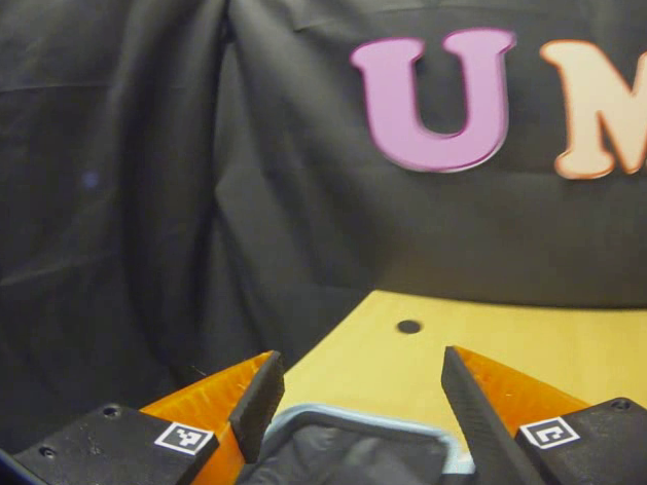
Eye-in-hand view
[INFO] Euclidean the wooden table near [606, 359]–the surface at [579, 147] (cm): 45.1
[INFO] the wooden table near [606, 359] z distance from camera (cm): 38.6
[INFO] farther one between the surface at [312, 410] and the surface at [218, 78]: surface at [218, 78]
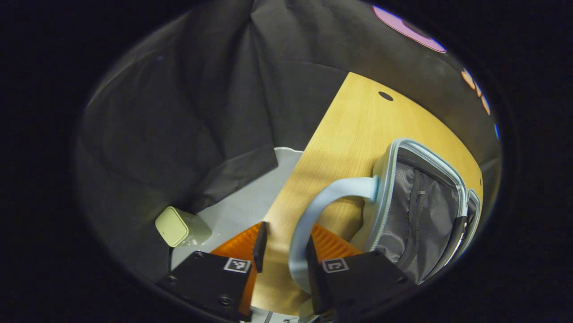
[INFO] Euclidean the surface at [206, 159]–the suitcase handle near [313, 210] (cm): 57.1
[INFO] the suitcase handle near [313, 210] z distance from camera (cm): 12.1
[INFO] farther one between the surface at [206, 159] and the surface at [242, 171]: surface at [242, 171]
